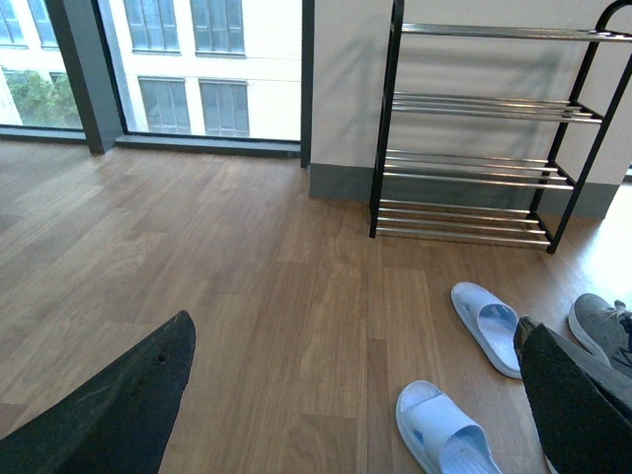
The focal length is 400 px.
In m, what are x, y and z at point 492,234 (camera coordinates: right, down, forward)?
(0.502, -0.022, 1.117)

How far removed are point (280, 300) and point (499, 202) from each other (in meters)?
0.798

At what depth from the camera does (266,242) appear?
1062 mm

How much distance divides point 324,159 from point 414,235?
0.358 m

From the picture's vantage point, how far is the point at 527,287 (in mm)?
910

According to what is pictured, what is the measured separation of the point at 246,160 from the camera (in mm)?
1604

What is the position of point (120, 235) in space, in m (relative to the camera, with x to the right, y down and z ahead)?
(-0.541, -0.018, 1.091)

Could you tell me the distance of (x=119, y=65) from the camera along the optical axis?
1.734 meters

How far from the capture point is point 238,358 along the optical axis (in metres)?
0.725

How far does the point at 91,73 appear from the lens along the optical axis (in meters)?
1.615

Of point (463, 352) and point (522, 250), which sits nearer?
point (463, 352)

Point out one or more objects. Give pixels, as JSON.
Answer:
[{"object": "rack", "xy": [473, 168]}]

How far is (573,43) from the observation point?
37.46 inches

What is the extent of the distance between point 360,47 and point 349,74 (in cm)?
7.3

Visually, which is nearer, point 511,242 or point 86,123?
point 511,242

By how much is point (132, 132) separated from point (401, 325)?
5.358 feet

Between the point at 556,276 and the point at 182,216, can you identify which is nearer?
the point at 556,276

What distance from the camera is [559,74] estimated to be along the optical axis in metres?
0.993
